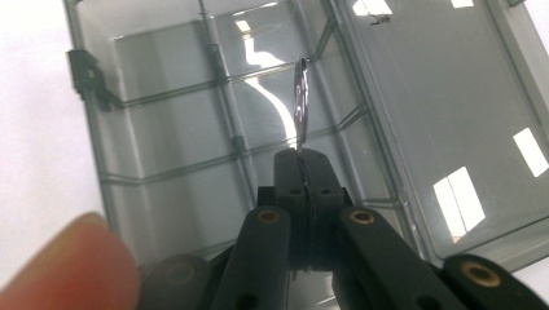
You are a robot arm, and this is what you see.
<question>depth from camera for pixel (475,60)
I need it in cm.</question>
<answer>18.2cm</answer>
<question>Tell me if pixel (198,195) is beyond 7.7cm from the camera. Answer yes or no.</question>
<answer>Yes</answer>
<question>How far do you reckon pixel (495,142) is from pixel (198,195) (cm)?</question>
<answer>18.6cm</answer>
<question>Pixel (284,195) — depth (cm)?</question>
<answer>7.8cm</answer>
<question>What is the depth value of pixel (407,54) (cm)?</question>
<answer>18.1cm</answer>
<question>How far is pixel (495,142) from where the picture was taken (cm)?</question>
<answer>17.6cm</answer>
